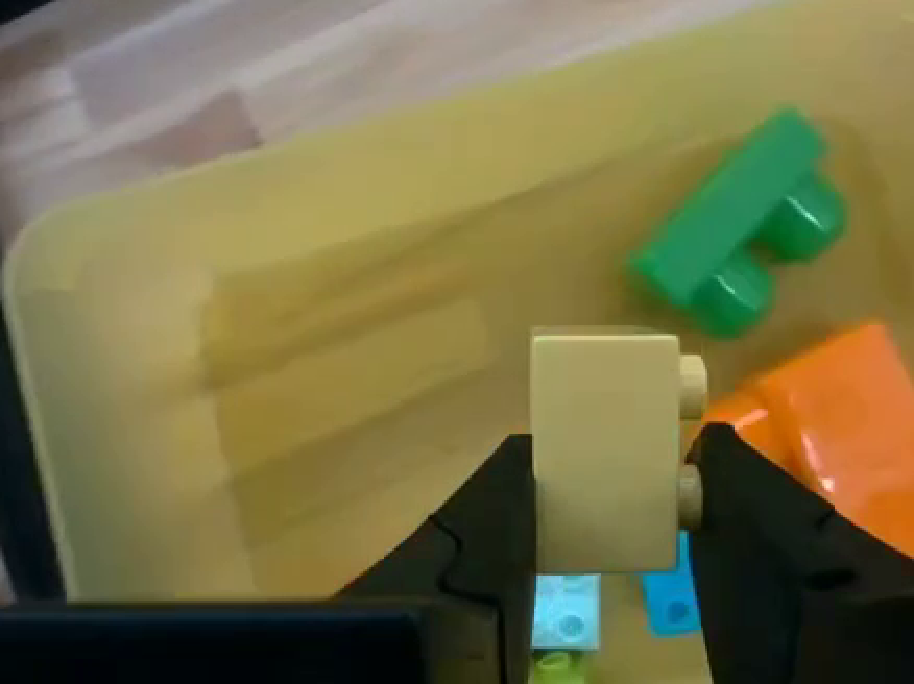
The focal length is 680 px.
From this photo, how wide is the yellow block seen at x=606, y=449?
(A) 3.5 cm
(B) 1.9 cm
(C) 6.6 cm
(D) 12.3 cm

(B)

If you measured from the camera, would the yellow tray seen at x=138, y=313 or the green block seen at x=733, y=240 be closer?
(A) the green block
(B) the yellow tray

(A)

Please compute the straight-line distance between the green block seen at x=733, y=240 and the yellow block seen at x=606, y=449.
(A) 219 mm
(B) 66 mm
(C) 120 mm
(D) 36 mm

(C)

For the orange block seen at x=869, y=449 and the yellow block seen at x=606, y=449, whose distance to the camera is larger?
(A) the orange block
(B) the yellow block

(A)

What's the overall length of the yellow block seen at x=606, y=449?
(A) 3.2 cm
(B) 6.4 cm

(A)

